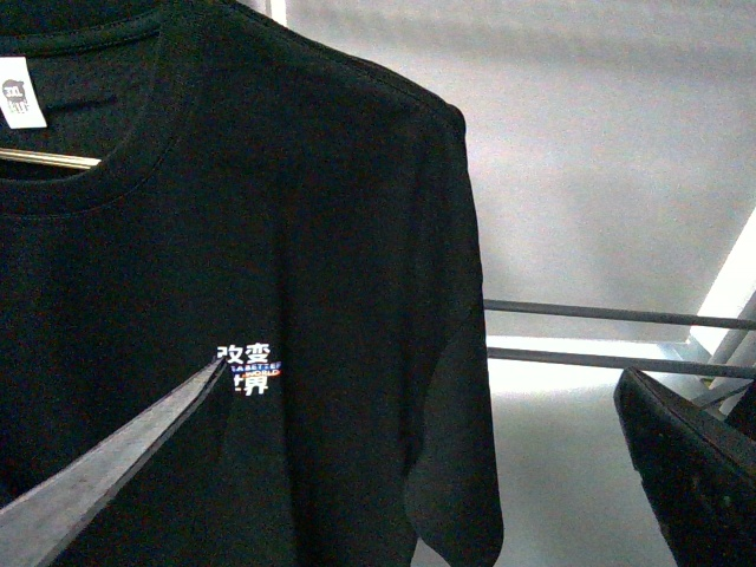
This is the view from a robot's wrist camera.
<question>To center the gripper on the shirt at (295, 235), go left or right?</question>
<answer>Left</answer>
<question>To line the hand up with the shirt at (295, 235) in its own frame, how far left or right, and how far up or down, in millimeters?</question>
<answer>Left: 54 mm and down: 35 mm</answer>
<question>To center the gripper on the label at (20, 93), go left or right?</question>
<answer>Left</answer>
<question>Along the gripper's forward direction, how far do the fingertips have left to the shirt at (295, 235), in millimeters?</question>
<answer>164 mm</answer>
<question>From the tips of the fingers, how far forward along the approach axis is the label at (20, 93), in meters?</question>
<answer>0.175 m</answer>
